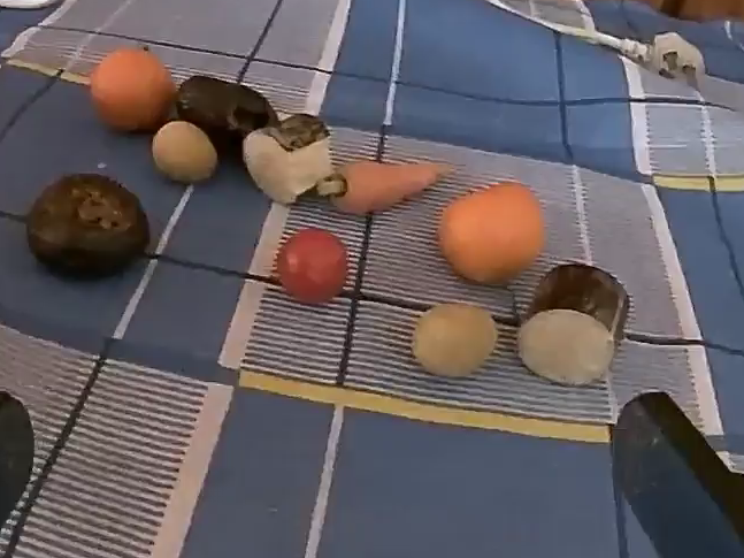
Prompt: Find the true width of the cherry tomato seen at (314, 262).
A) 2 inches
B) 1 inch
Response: B)

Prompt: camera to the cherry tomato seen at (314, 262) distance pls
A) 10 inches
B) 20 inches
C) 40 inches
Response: A)

